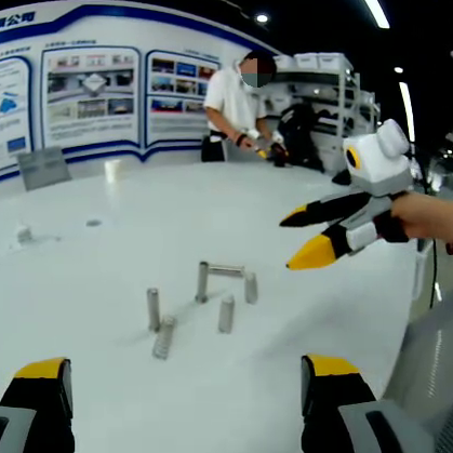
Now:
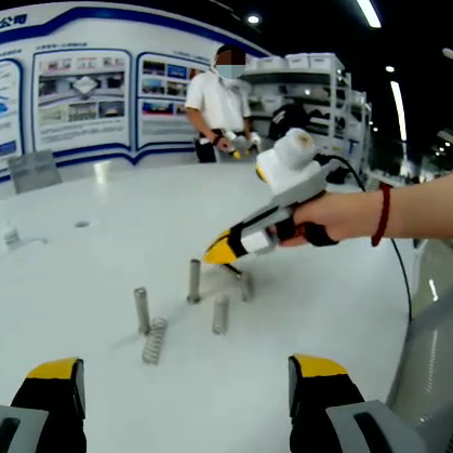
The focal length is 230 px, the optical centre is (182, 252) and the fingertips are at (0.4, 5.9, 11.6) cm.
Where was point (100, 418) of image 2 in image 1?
[108, 413]
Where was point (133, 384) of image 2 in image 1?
[143, 379]
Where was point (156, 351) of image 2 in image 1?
[165, 348]
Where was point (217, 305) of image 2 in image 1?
[223, 305]
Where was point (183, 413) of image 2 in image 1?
[189, 407]
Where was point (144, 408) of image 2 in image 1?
[152, 401]
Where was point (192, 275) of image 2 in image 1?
[201, 276]
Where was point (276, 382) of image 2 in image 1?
[283, 381]
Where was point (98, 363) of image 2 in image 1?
[108, 360]
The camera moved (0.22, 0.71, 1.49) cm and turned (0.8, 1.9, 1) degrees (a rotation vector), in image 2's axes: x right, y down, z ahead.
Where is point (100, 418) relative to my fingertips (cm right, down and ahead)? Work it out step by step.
Match in image 1: (108, 413)
Lens distortion: too large to triangulate
Estimated depth ≈ 14.6 cm
Right of the camera ≈ -6.9 cm
Down from the camera ≈ 14.0 cm
Offset = (right, down, depth) − fingertips = (-6.9, 14.0, 14.6) − (0.4, 5.9, 11.6) = (-7.3, 8.1, 3.0) cm
Between the fingers? no
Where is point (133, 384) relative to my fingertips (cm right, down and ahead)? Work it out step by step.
Match in image 1: (143, 379)
Lens distortion: too large to triangulate
Estimated depth ≈ 18.0 cm
Right of the camera ≈ -4.4 cm
Down from the camera ≈ 12.0 cm
Offset = (right, down, depth) − fingertips = (-4.4, 12.0, 18.0) − (0.4, 5.9, 11.6) = (-4.8, 6.1, 6.4) cm
Between the fingers? no
